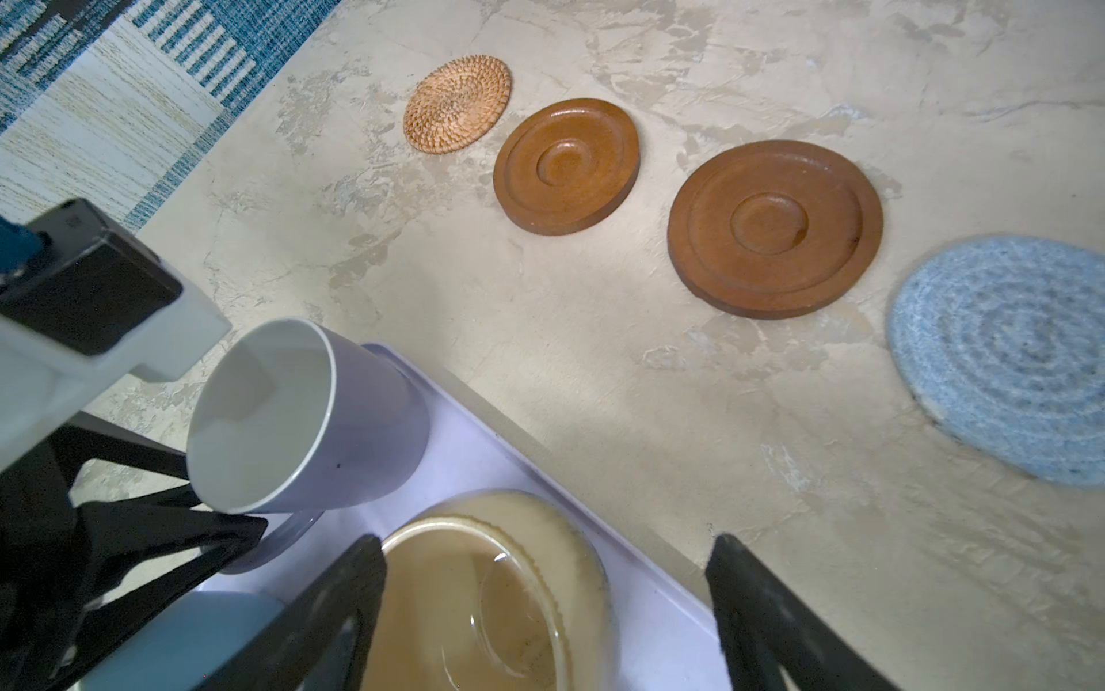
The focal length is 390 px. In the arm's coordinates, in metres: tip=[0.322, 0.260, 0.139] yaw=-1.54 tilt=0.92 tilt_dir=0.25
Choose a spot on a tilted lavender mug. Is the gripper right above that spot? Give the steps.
Tilted lavender mug: pixel (359, 430)
Spot straight below the gripper: (588, 549)
Offset right in the picture ~ -0.110 m
Offset up in the picture ~ 0.048 m
Picture right, in the arm's axes = (cos(yaw), sin(yaw)) = (cos(-1.54), sin(-1.54)) = (0.031, -1.000)
Picture up, in the arm's axes = (-sin(yaw), cos(yaw)) = (1.000, 0.031)
Move = offset right * picture right + offset up * picture up = -0.110 * (0.031, -1.000) + 0.048 * (1.000, 0.031) = (0.045, 0.111) m
New position = tip + move = (0.322, 0.260) + (0.045, 0.111) = (0.367, 0.371) m
Length of the move = sqrt(0.045**2 + 0.111**2) = 0.120 m
Lined up (within 0.02 m)? 0.120 >= 0.02, so no
